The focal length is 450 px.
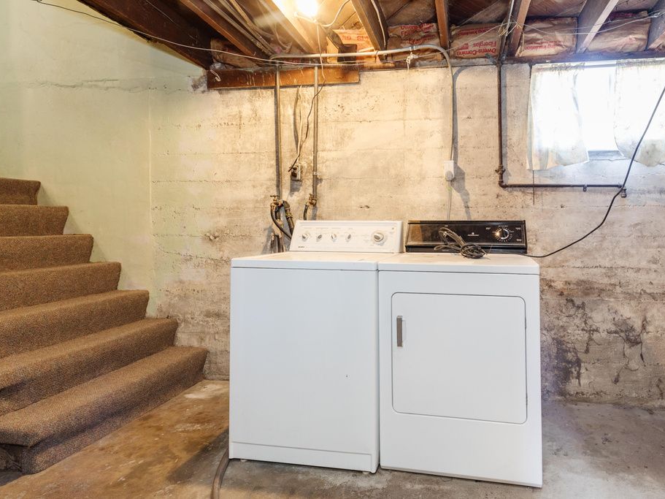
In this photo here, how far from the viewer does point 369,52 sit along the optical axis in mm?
2849

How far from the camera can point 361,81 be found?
2961mm

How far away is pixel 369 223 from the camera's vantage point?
265 centimetres

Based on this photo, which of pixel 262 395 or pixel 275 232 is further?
pixel 275 232

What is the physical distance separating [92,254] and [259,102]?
1641 millimetres

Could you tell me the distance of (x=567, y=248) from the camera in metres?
2.73

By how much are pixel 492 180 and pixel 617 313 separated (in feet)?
3.55

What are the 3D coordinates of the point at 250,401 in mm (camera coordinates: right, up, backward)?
(-367, -681, -2024)

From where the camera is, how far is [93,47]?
10.8 ft

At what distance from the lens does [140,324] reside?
2.96 meters

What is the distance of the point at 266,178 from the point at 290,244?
58 centimetres

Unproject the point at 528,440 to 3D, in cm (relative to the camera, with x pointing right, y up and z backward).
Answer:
(77, -75, -177)

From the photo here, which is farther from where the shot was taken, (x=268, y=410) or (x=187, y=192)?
(x=187, y=192)

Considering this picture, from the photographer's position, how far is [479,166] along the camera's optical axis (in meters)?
2.82

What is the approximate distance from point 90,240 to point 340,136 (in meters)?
1.93

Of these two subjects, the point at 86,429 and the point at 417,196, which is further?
the point at 417,196

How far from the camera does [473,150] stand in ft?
9.26

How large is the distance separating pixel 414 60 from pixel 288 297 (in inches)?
71.8

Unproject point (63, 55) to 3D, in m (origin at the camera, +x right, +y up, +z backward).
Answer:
(-2.02, 1.45, -3.38)

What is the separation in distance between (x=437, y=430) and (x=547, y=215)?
1.57 meters

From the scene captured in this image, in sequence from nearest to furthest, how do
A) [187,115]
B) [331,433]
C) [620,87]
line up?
1. [331,433]
2. [620,87]
3. [187,115]

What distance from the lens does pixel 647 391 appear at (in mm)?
2655

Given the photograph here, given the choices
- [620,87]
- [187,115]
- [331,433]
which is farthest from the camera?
[187,115]
